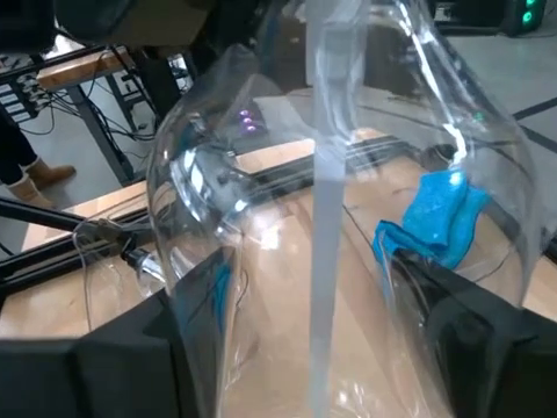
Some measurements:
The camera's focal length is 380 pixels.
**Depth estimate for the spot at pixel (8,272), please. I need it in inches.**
25 in

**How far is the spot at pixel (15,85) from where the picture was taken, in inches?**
79 in

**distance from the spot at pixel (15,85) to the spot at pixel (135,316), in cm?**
249 cm

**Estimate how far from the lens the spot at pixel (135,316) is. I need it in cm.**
6 cm

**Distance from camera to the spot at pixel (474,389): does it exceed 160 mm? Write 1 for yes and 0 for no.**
0

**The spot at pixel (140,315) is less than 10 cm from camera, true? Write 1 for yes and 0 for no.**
1

